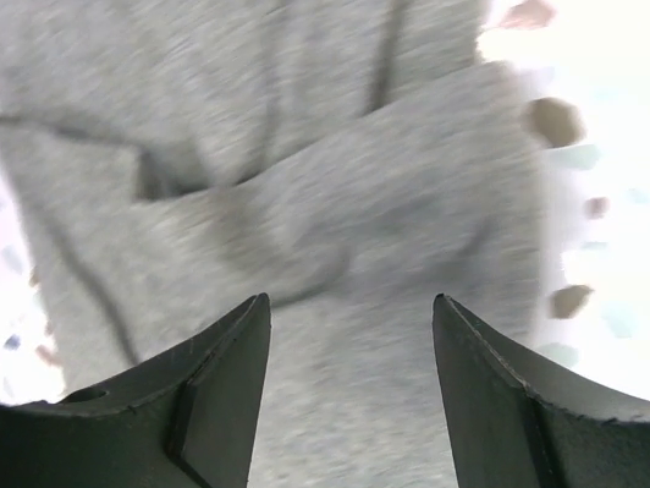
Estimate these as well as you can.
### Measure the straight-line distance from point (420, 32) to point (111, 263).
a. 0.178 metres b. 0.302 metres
a.

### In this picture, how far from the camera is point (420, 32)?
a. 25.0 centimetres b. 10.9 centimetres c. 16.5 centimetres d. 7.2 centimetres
c.

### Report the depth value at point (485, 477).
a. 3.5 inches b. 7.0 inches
a.

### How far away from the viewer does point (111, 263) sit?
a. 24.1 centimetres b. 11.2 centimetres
a.

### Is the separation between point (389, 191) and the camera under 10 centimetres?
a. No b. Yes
a.

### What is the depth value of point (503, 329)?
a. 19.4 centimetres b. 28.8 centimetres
a.

